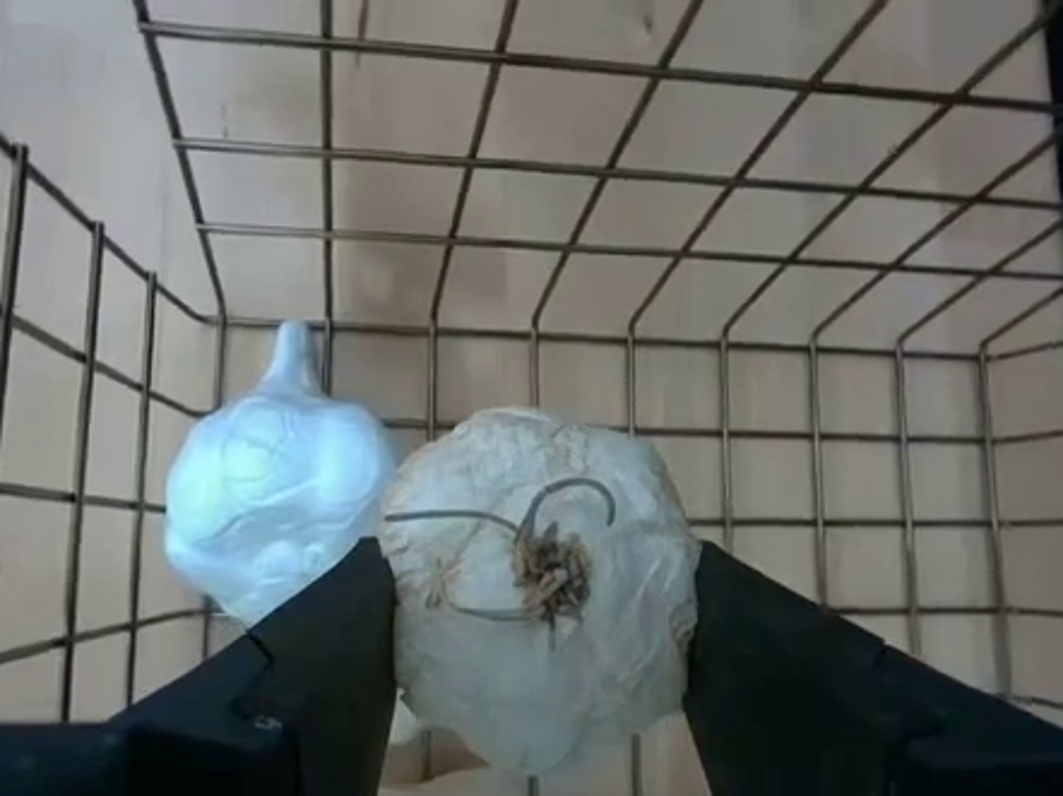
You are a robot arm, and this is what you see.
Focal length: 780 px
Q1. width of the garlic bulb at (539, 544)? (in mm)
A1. 35 mm wide.

